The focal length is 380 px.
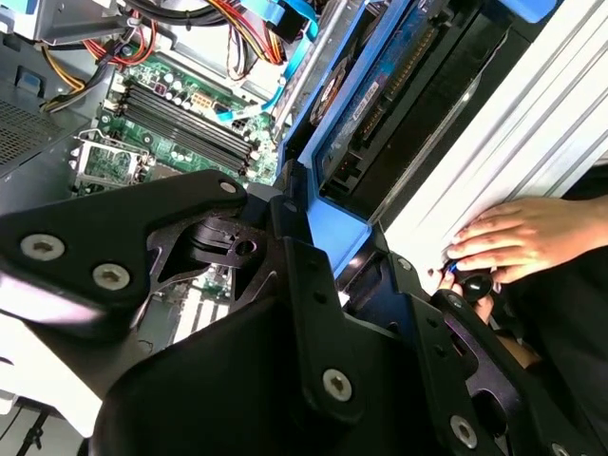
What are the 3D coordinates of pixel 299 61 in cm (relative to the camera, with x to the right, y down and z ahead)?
(-0.2, -13.1, 29.8)

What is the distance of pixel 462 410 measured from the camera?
7.3 cm

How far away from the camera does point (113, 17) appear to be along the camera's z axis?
0.30 meters

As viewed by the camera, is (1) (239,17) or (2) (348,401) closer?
(2) (348,401)

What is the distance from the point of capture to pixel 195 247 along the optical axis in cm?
10.4

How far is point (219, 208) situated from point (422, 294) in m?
0.07

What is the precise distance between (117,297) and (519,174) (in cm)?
48.8

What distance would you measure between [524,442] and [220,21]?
334 mm

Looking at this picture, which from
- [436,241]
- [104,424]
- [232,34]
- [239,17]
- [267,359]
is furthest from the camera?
[436,241]

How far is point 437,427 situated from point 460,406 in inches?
0.41

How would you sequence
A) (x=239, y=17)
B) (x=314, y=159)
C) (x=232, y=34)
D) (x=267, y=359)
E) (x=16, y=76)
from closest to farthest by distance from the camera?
(x=267, y=359), (x=314, y=159), (x=239, y=17), (x=232, y=34), (x=16, y=76)

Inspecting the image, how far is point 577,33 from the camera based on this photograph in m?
0.37

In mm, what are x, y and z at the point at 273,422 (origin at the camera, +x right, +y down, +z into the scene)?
(-5, 32, 61)

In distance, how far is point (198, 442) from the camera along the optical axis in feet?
0.17

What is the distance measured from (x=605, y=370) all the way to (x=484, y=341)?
0.67 metres

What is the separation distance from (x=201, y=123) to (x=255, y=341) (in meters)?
0.34

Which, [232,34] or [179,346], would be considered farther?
[232,34]

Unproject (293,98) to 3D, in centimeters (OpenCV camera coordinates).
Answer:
(-0.7, -8.6, 25.2)

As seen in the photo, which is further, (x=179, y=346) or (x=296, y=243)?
(x=296, y=243)

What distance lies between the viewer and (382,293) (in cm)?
11.7

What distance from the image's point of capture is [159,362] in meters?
0.06

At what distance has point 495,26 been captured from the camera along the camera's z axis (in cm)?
11.9

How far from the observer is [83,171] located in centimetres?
38.2
